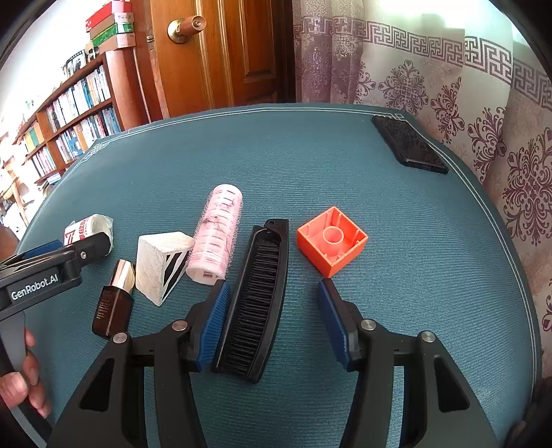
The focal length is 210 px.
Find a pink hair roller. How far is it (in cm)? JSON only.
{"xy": [216, 234], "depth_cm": 12.5}
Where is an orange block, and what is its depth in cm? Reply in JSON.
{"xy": [332, 240], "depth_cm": 12.6}
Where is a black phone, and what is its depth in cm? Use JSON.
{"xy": [409, 145], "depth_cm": 23.0}
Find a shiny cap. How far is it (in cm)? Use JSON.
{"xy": [122, 275], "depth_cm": 11.8}
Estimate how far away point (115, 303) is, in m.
0.102
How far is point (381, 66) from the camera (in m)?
0.279
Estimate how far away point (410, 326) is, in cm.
9.9
